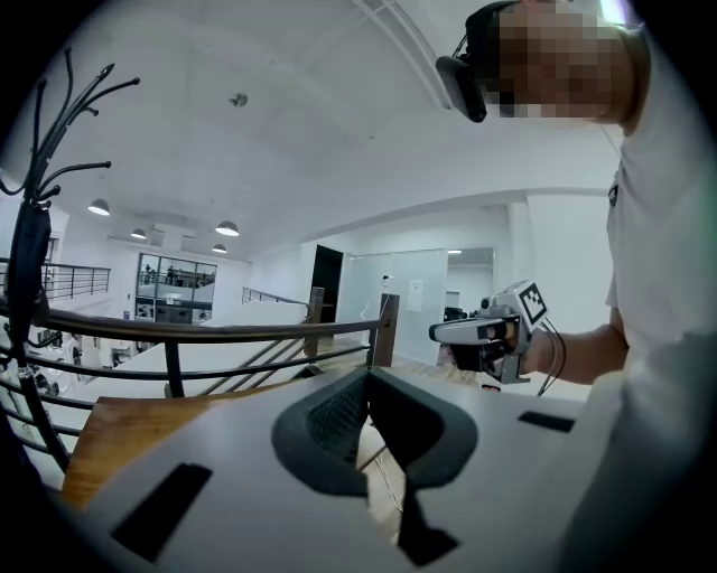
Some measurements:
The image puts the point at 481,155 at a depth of 1.1 meters.
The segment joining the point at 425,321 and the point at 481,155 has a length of 3.0 meters.
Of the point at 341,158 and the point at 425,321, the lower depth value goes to the point at 341,158.
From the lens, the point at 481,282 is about 4.4 meters away.
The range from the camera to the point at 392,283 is 3.9 meters.
